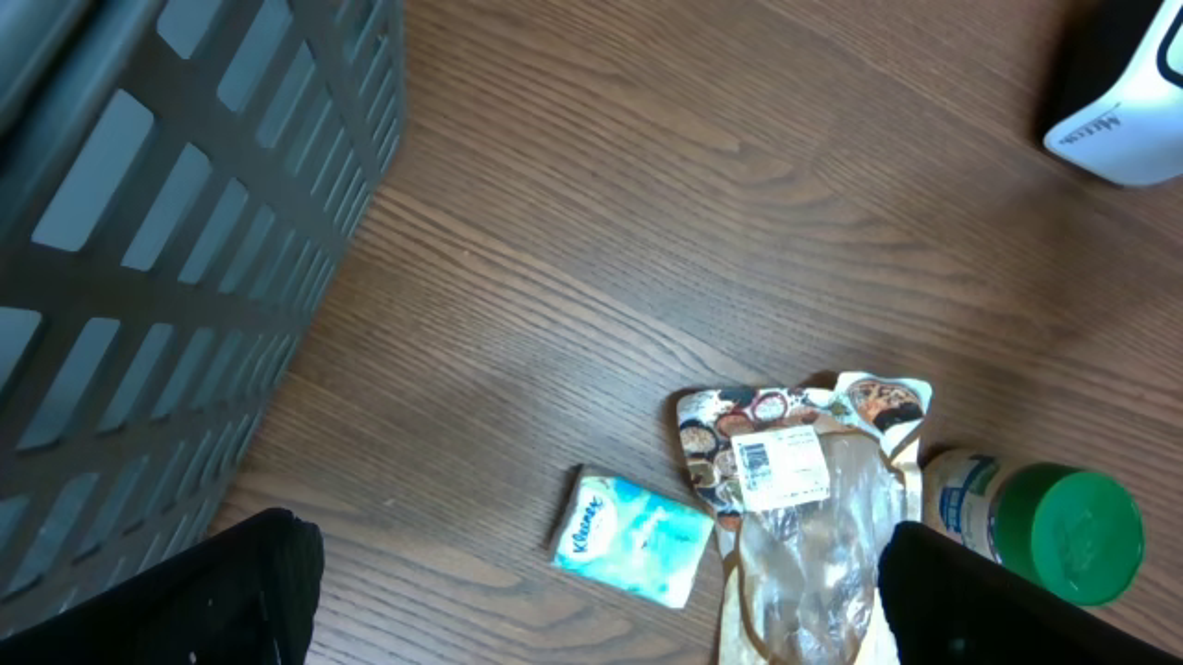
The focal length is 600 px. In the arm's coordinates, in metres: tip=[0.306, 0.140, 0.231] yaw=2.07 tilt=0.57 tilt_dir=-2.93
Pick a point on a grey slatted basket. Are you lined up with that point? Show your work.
Grey slatted basket: pixel (204, 122)
Where the gripper would land: (513, 430)
Error right in the image ≈ -0.078 m
Error up in the image ≈ 0.080 m
Image right, in the arm's axes = (cos(yaw), sin(yaw)) = (cos(2.07), sin(2.07)) = (-0.479, 0.878)
Image up, in the arm's axes = (-sin(yaw), cos(yaw)) = (-0.878, -0.479)
Move = error right * image right + error up * image up = -0.078 * (-0.479, 0.878) + 0.080 * (-0.878, -0.479) = (-0.033, -0.107) m
Target = tip + move = (0.306, 0.140) + (-0.033, -0.107) = (0.273, 0.033) m
Length of the move = sqrt((-0.033)^2 + (-0.107)^2) = 0.112 m
Lined up (within 0.02 m)? 0.112 >= 0.02, so no
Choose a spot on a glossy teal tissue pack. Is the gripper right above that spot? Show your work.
Glossy teal tissue pack: pixel (631, 536)
Where the gripper would land: (513, 430)
Error right in the image ≈ 0.059 m
Error up in the image ≈ -0.053 m
Image right, in the arm's axes = (cos(yaw), sin(yaw)) = (cos(2.07), sin(2.07)) = (-0.479, 0.878)
Image up, in the arm's axes = (-sin(yaw), cos(yaw)) = (-0.878, -0.479)
Move = error right * image right + error up * image up = 0.059 * (-0.479, 0.878) + (-0.053) * (-0.878, -0.479) = (0.018, 0.077) m
Target = tip + move = (0.306, 0.140) + (0.018, 0.077) = (0.324, 0.217) m
Length of the move = sqrt(0.018^2 + 0.077^2) = 0.079 m
Lined up (within 0.02 m)? 0.079 >= 0.02, so no
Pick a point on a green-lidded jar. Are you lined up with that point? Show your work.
Green-lidded jar: pixel (1045, 516)
Where the gripper would land: (513, 430)
Error right in the image ≈ 0.252 m
Error up in the image ≈ -0.036 m
Image right, in the arm's axes = (cos(yaw), sin(yaw)) = (cos(2.07), sin(2.07)) = (-0.479, 0.878)
Image up, in the arm's axes = (-sin(yaw), cos(yaw)) = (-0.878, -0.479)
Move = error right * image right + error up * image up = 0.252 * (-0.479, 0.878) + (-0.036) * (-0.878, -0.479) = (-0.089, 0.239) m
Target = tip + move = (0.306, 0.140) + (-0.089, 0.239) = (0.217, 0.379) m
Length of the move = sqrt((-0.089)^2 + 0.239^2) = 0.255 m
Lined up (within 0.02 m)? 0.255 >= 0.02, so no
